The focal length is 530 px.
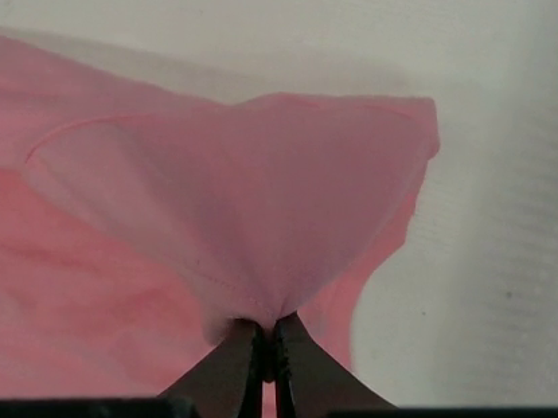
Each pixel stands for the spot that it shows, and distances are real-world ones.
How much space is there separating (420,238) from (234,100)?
142 mm

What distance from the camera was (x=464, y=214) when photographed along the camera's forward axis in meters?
0.326

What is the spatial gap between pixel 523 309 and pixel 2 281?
330 mm

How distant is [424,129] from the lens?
1.049ft

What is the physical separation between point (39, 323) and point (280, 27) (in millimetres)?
237

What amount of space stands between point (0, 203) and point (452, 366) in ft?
0.992

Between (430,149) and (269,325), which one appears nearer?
(269,325)

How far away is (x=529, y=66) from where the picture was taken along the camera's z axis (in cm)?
31.9

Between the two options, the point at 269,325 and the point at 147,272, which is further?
the point at 147,272

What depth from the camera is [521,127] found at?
1.055 ft

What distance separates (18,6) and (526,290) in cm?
35.7

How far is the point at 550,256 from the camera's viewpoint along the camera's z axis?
0.326 m

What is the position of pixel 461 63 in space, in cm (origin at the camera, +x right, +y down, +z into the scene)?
(10.9, -8.7, 31.9)

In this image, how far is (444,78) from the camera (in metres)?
0.320

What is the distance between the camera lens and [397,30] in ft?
1.045

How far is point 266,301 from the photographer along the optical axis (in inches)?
5.16

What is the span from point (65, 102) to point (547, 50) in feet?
0.938

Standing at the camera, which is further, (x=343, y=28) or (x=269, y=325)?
(x=343, y=28)

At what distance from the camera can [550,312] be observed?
0.328 metres

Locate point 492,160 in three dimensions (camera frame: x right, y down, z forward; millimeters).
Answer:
(130, -29, 323)

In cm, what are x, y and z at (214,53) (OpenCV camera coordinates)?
(-3.9, -9.3, 32.1)
